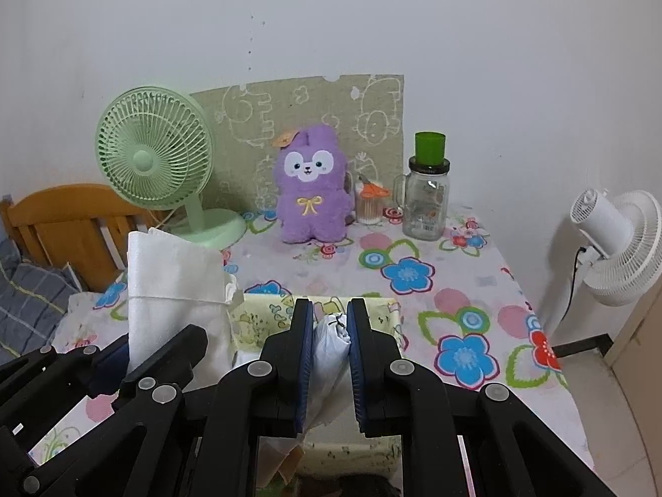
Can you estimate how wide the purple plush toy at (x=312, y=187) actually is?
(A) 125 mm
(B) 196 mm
A
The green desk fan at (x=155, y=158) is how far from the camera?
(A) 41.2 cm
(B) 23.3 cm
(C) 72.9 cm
A
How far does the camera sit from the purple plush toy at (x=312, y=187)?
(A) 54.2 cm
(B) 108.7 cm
A
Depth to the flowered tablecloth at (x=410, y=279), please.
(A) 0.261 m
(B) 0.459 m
B
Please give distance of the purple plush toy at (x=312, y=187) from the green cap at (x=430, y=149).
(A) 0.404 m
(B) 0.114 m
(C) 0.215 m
C
